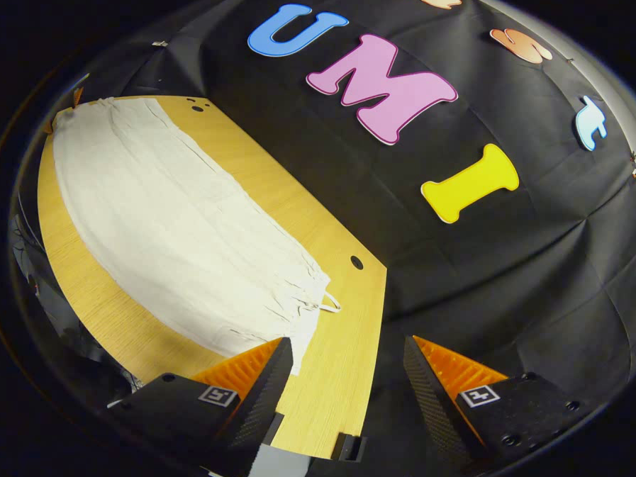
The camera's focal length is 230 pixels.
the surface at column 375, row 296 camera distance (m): 0.616
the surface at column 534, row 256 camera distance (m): 0.542
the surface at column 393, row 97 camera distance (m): 0.511
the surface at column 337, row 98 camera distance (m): 0.566
